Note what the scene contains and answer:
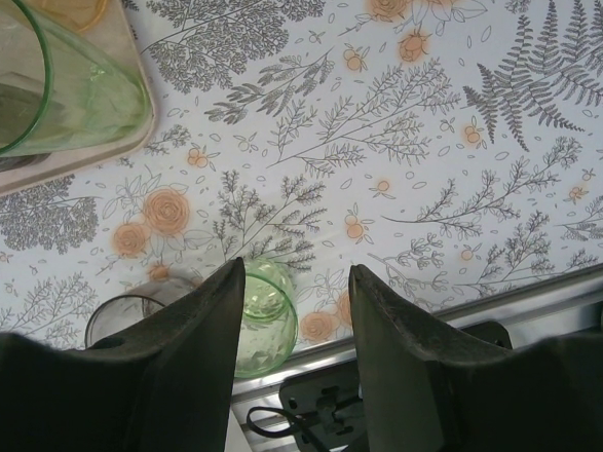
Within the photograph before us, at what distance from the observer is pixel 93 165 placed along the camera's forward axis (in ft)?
1.083

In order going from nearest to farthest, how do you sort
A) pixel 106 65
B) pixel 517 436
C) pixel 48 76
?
1. pixel 517 436
2. pixel 48 76
3. pixel 106 65

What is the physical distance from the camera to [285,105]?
31.6 centimetres

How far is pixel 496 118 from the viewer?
1.017 ft

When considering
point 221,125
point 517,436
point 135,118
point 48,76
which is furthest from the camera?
point 221,125

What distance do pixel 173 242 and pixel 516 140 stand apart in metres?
0.289

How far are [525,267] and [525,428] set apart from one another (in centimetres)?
33.2

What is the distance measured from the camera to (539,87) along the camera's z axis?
30.4 cm

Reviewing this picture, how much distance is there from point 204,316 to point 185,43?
0.282 metres

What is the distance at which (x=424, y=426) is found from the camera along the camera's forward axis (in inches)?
2.48

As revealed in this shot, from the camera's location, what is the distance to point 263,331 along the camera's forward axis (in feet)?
1.122

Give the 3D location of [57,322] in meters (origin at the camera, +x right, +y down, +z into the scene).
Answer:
(-0.218, 0.086, 0.359)

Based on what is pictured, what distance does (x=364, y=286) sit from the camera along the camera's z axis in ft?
0.385

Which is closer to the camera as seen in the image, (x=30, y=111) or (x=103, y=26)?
(x=30, y=111)

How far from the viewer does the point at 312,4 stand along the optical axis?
11.90 inches

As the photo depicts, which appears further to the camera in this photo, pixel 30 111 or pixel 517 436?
pixel 30 111

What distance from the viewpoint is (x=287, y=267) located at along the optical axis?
0.339 m

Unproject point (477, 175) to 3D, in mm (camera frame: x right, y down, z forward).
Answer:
(139, -40, 318)

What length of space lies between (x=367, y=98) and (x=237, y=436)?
0.305 metres

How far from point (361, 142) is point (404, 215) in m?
0.068

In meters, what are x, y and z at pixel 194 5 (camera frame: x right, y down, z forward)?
(-0.082, -0.170, 0.307)

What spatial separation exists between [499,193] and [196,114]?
0.250 meters

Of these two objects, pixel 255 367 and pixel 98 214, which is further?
pixel 98 214
